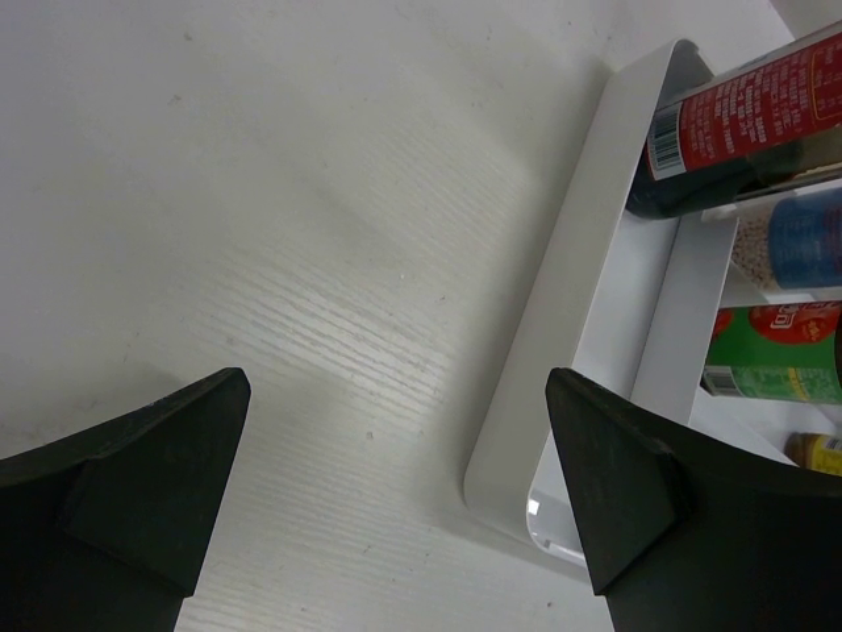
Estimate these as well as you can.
end effector tip to the dark black-capped bottle distance: 201mm
